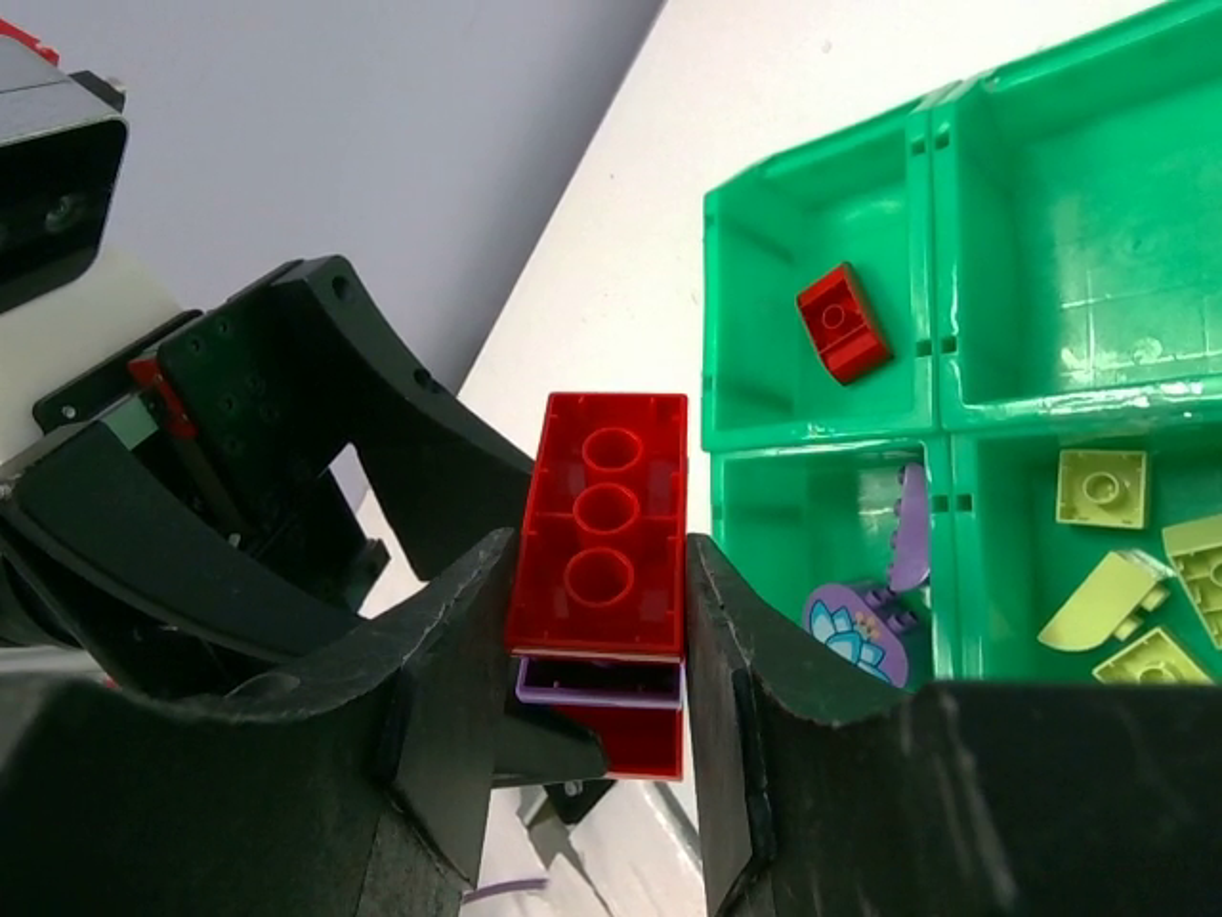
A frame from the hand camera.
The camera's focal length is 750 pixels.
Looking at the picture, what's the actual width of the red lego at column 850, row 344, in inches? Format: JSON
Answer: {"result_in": 1.3}
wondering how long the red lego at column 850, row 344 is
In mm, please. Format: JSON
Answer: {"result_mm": 55}
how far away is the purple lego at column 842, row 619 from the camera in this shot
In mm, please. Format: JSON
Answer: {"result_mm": 374}
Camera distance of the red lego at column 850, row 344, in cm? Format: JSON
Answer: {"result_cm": 39.4}
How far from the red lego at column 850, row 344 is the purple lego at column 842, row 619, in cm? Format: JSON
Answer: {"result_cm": 14.2}
